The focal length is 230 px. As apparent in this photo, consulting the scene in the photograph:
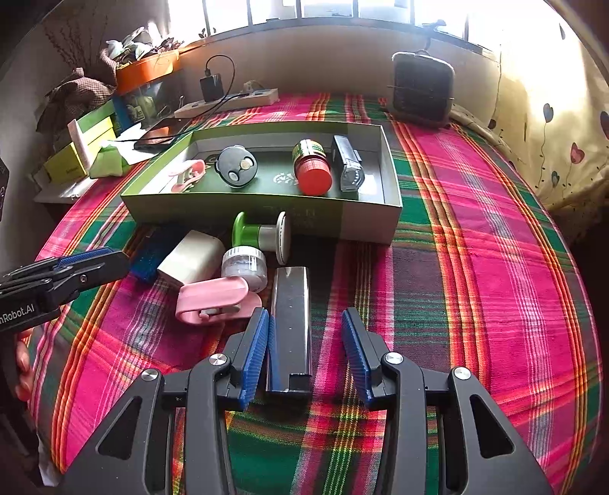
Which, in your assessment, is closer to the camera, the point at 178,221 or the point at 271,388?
the point at 271,388

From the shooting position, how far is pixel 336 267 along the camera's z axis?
0.496ft

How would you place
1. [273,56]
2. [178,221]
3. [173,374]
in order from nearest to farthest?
[173,374] → [178,221] → [273,56]

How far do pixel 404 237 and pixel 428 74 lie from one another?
1.056 ft

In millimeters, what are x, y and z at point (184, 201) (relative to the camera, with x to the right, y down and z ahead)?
(-90, -41, 159)

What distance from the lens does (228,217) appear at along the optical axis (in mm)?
165

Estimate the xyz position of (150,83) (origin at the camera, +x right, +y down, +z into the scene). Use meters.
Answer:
(-0.418, -0.472, 0.405)

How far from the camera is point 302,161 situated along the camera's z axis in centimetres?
18.5

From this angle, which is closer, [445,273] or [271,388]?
[271,388]

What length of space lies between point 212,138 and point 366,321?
0.280 m

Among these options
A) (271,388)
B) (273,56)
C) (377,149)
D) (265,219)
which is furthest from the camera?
(273,56)

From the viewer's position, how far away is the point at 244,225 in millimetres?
143

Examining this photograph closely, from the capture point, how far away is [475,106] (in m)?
0.381

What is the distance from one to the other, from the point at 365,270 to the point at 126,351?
17.3cm

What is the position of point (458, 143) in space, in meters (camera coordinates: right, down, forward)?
(0.252, -0.182, 0.287)

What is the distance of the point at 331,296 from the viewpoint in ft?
0.453

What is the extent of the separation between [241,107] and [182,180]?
0.330 metres

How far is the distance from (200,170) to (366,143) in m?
0.189

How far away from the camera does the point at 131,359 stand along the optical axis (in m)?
0.112

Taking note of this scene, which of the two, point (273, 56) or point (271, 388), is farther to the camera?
point (273, 56)

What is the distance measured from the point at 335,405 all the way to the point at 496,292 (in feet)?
0.448

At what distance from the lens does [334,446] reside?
84 mm

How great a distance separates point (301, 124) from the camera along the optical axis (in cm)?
23.5
